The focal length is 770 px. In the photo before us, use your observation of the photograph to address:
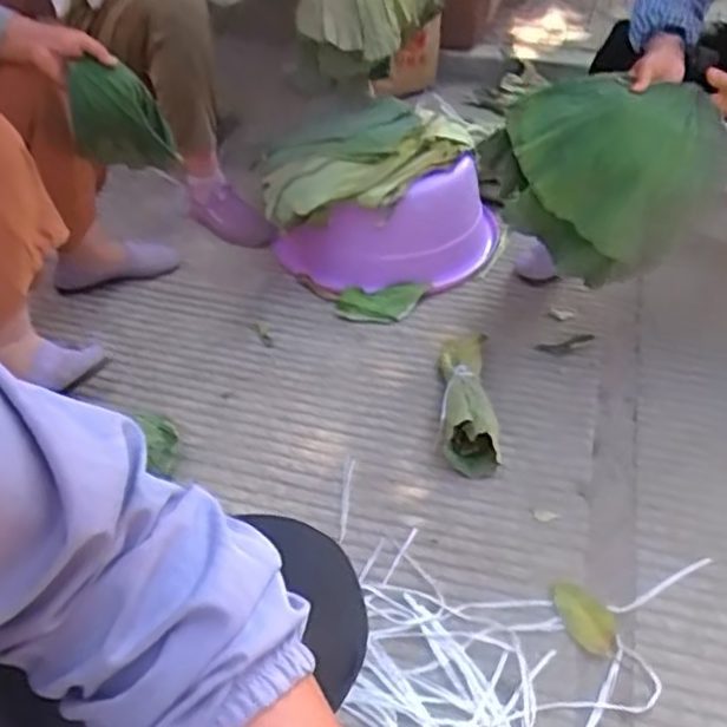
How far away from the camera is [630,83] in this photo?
1028 millimetres

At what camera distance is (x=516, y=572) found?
1005 millimetres

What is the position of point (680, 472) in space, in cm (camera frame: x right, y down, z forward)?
(46.5, 16.0, 113.3)

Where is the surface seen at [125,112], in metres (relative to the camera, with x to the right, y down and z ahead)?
(-0.360, -0.379, 1.167)

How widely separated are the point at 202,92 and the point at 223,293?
0.360 m

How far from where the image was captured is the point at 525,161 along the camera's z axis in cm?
100.6

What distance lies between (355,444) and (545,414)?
0.300m

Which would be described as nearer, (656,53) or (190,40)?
(656,53)

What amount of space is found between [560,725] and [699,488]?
426 mm

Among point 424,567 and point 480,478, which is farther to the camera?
point 480,478

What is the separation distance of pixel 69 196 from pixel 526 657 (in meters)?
1.010

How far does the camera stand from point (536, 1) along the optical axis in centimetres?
213.1

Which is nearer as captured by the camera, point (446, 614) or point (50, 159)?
point (446, 614)

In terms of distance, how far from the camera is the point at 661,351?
129.9cm

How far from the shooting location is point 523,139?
996 millimetres

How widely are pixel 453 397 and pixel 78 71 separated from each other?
73.5 cm

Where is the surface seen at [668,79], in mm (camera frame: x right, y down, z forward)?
(418, -389, 1059)

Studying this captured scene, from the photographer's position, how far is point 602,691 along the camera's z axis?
2.879 feet

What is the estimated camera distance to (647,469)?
113.8 centimetres

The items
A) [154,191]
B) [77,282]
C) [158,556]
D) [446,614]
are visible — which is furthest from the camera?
[154,191]

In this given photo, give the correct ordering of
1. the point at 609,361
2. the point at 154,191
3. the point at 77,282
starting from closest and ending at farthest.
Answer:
the point at 609,361, the point at 77,282, the point at 154,191

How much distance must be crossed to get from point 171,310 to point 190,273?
10.2 cm

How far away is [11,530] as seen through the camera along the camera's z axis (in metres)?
0.304
